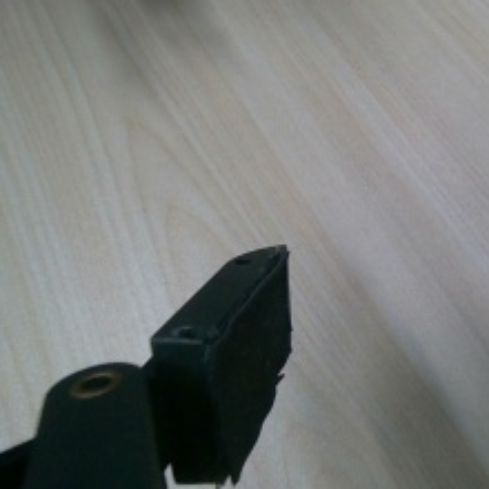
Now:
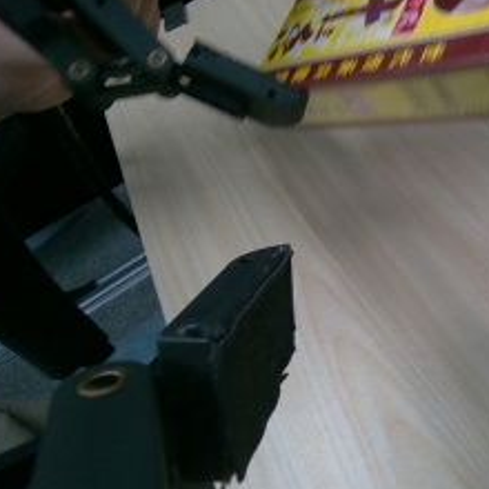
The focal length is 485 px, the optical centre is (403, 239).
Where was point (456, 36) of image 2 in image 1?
out of view
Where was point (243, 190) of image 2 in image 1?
[53, 1]
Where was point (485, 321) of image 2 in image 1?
[360, 204]
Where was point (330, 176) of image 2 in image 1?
[181, 3]
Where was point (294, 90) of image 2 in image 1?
moved
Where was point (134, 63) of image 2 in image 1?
moved
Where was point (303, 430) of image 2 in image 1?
[111, 319]
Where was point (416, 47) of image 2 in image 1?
out of view
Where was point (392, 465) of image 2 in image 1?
hidden
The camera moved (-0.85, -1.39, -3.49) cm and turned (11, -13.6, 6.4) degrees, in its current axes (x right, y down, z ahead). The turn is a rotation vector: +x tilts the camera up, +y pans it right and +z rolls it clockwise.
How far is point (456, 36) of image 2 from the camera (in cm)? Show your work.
Same point in image 1: out of view, so can't triangulate
Depth by eye ~ 13.1 cm
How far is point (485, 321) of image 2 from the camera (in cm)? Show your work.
Same point in image 1: (360, 204)
Lens distortion: small
Corrected for the turn = (360, 204) rotated by (-11, 13.6, -6.4) degrees = (478, 296)
Shift in y = 296 - 321 = -25 px
Pixels from centre = 296 - 239 = 57 px
Depth = (focal length * move down - pixels from centre * move ahead) / shift = (485 * (-1.39) - 57 * (-3.49)) / (-25) = (-674.15 - (-198.93)) / (-25) = -475.22 / (-25) = 19.0 cm
